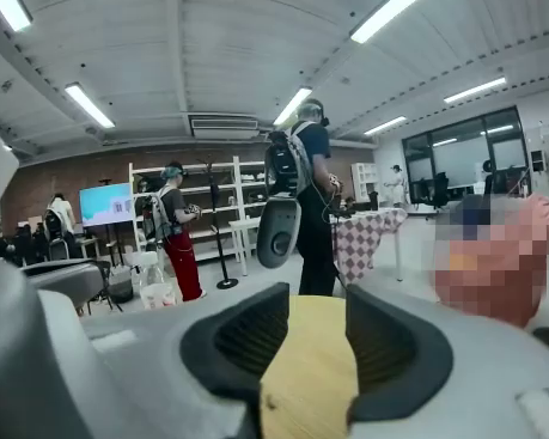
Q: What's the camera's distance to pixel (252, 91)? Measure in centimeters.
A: 245.1 cm
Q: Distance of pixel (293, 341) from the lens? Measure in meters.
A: 0.366 m
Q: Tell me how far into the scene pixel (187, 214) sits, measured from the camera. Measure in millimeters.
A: 1625 mm
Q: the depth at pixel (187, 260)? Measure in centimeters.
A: 170.4 cm
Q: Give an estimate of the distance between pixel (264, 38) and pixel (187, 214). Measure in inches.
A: 78.5 in
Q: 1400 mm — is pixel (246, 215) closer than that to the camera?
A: no
